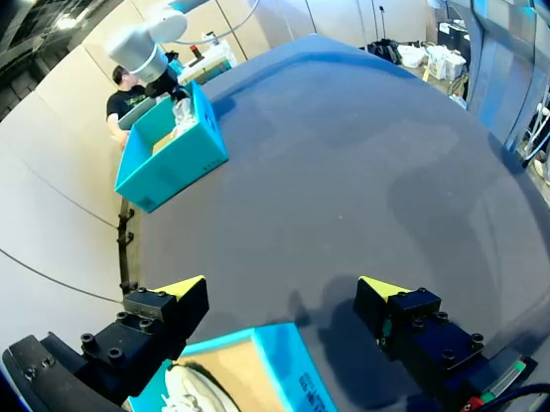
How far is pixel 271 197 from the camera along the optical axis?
0.43 metres

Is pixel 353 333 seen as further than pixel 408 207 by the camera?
No

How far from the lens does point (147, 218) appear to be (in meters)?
0.55

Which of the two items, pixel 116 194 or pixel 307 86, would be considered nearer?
pixel 307 86

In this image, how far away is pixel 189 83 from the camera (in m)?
0.62

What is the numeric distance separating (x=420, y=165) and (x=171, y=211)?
1.984ft

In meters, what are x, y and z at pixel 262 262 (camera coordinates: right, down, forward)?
(-0.023, 0.102, 0.369)

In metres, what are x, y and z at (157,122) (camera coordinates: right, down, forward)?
(-0.465, -0.322, 0.684)

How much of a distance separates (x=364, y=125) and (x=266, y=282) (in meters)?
0.40

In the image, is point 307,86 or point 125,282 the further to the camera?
point 125,282

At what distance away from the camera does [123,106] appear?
1.28 meters

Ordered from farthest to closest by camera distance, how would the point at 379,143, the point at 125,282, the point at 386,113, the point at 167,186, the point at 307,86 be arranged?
the point at 125,282, the point at 307,86, the point at 167,186, the point at 386,113, the point at 379,143

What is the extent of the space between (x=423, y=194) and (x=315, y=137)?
27.2cm

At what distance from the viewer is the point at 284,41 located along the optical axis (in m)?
1.73

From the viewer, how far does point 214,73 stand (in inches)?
66.40

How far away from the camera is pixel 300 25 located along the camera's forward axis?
1570mm

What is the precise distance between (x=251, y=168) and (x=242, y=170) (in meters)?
0.02

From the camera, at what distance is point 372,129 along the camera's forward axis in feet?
1.38

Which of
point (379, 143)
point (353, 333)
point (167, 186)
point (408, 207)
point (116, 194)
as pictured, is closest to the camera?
point (353, 333)

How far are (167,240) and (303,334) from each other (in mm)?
385

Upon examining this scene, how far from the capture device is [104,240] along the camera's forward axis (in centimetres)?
147.8

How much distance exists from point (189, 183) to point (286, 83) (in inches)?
17.87

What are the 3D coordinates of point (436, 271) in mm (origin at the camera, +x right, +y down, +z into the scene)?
(258, 108, 252)
